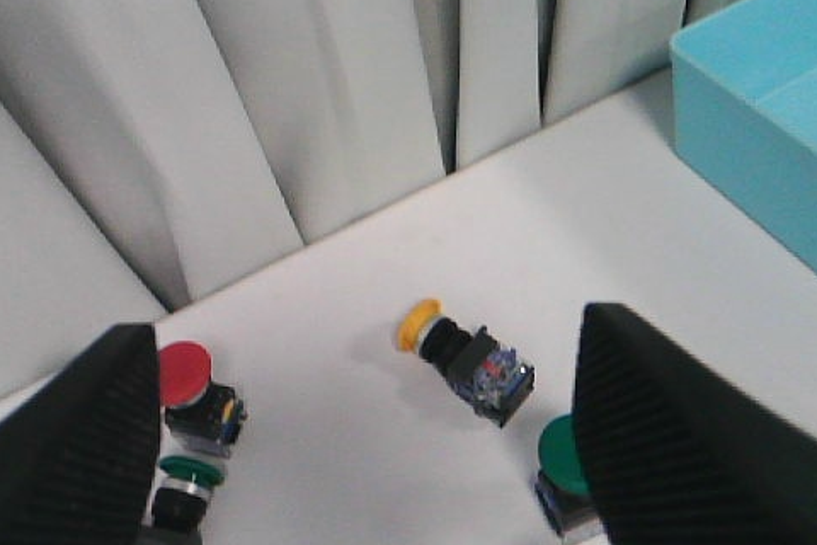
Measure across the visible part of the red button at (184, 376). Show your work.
Actual span: about 3.3 cm
Opposite edges: (183, 343), (186, 402)
Span in pixels = sqrt((186 - 183)^2 + (402 - 343)^2) = 59 px
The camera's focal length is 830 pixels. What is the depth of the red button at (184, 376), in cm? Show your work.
Depth = focal length * actual span / span in pixels = 830 * 3.3 / 59 = 46.4 cm
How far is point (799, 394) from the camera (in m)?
0.46
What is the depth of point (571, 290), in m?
0.54
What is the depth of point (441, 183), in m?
0.62
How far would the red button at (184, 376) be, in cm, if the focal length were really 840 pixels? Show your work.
Depth = focal length * actual span / span in pixels = 840 * 3.3 / 59 = 47.0 cm
